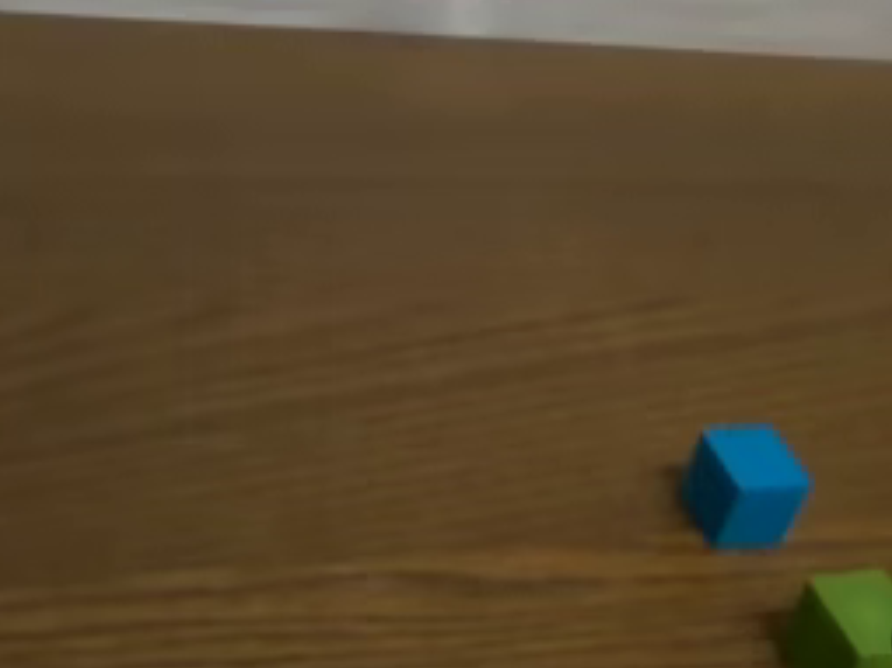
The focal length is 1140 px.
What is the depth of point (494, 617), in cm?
32.2
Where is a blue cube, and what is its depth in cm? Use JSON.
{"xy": [743, 487], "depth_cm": 34.8}
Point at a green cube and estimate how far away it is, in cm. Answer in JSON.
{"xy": [837, 638], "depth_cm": 31.0}
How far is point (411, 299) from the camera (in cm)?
45.0
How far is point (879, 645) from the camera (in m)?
0.306
